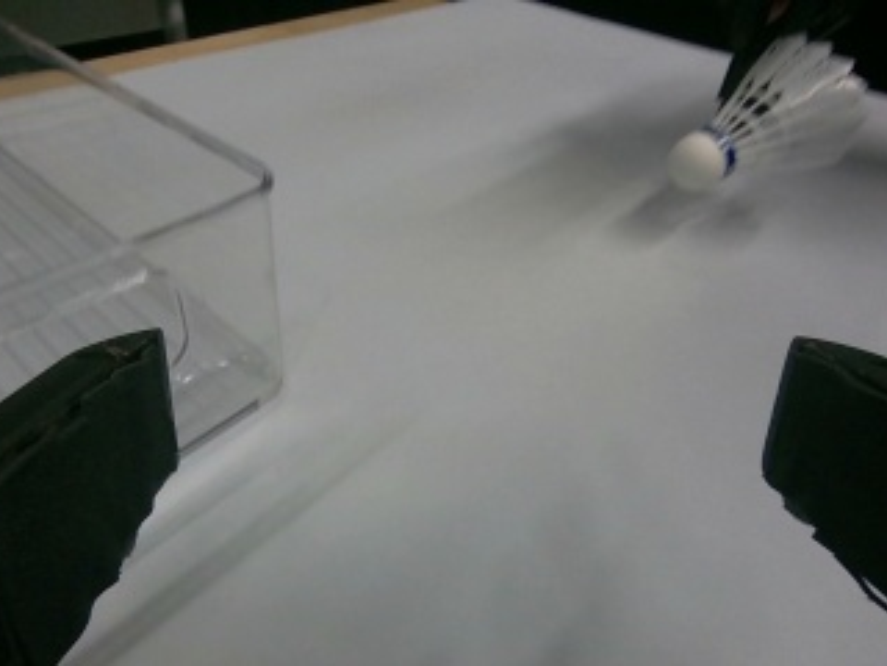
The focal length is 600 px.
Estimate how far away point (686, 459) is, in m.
0.20
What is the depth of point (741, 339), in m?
0.25
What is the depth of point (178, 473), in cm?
18.0
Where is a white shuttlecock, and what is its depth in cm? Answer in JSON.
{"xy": [783, 126], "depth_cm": 27.0}
